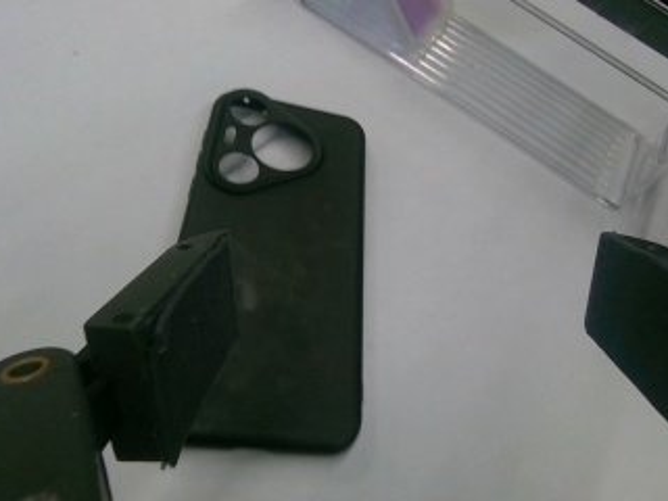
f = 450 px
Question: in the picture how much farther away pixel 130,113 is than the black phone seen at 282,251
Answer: About 1.2 inches.

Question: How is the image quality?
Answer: The image is slightly soft and grainy, with dull, even lighting.

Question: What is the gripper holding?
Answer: Nothing, its jaws are open

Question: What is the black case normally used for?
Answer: It is used to protect a phone from scratches and drops.

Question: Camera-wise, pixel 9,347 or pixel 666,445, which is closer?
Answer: Pixel 9,347 sits closer.

